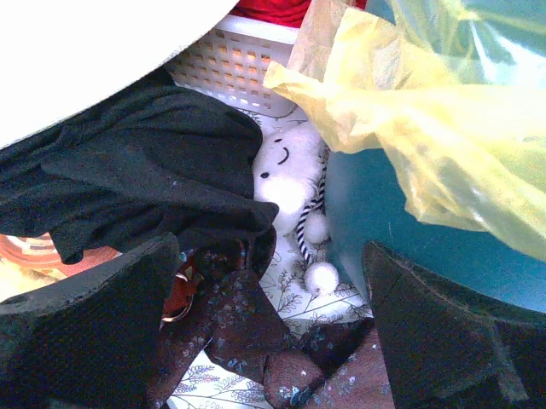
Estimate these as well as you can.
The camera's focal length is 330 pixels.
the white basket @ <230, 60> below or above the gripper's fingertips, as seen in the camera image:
above
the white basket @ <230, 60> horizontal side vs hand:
left
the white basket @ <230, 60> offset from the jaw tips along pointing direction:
14.2 cm
